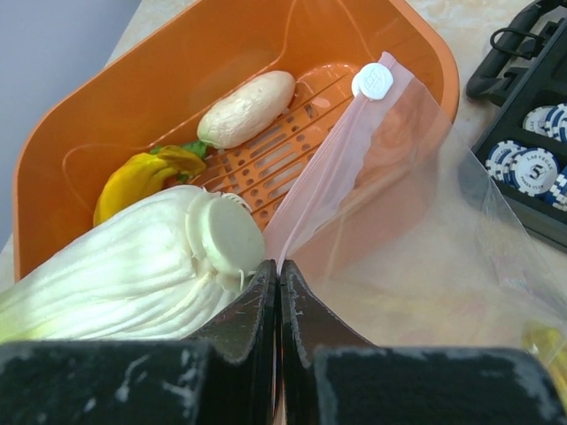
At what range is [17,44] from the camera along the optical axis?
25.02 inches

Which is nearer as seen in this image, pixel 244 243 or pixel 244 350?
pixel 244 350

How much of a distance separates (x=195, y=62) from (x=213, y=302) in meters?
0.35

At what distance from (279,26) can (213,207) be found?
0.34 meters

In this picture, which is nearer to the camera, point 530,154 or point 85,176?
point 530,154

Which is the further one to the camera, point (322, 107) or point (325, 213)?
point (322, 107)

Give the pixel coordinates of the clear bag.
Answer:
(454, 266)

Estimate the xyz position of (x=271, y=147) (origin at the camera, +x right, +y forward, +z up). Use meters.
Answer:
(-0.014, 0.461, 0.078)

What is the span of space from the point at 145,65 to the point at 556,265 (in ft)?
1.44

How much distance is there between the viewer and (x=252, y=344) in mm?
72

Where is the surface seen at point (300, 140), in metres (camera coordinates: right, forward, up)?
(0.020, 0.449, 0.084)

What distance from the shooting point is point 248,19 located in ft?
1.34

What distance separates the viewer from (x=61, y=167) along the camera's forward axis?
16.81 inches

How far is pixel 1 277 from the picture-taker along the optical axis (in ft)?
2.00

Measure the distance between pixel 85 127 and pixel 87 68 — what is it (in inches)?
15.61

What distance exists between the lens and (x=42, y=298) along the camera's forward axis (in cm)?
16.2

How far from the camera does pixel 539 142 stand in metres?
0.31

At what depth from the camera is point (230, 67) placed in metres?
0.45
